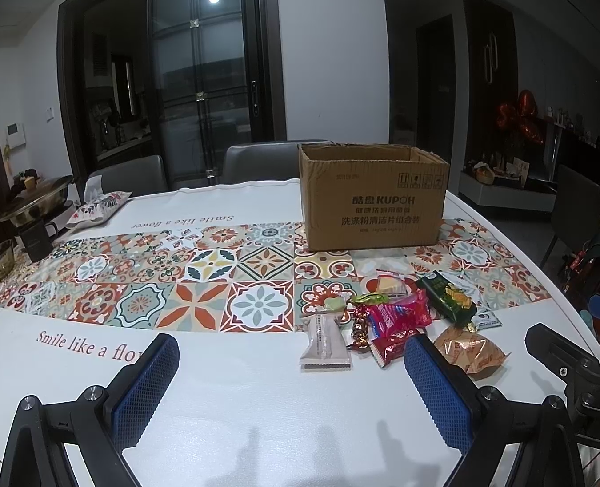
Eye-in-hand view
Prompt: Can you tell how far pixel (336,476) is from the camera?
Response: 159 millimeters.

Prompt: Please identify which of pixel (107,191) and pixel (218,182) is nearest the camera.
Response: Pixel (107,191).

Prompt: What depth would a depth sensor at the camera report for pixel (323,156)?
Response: 505 millimeters.

